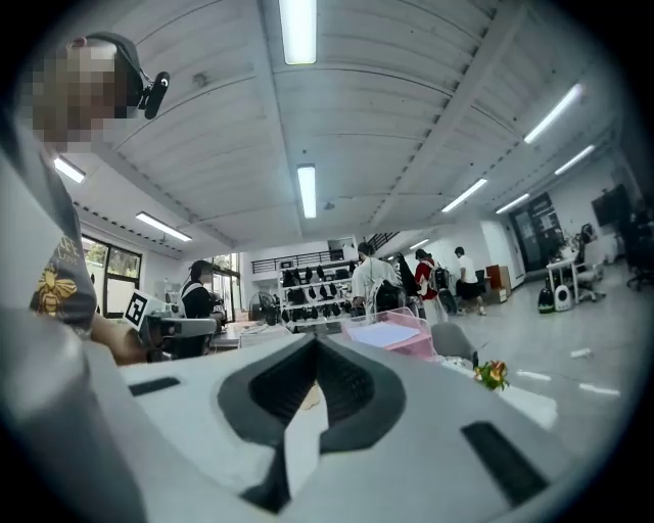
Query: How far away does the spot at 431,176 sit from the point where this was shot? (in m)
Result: 2.28m
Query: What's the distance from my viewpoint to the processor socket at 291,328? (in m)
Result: not in the image
